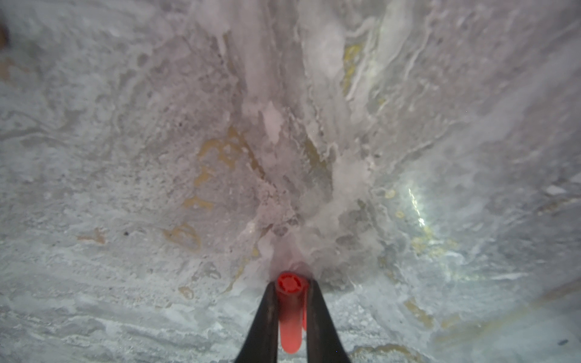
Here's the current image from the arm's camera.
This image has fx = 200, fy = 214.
estimated depth of the red pen cap at [289, 308] (cm) = 8.6
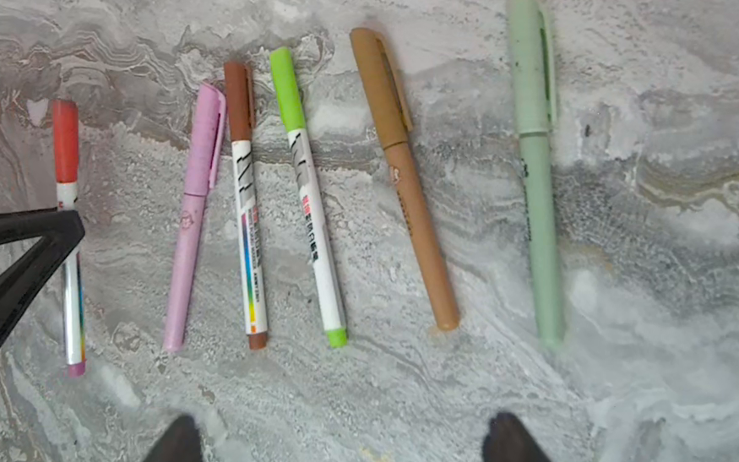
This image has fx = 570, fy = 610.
estimated depth of the spot at [524, 458] (cm) = 8.9
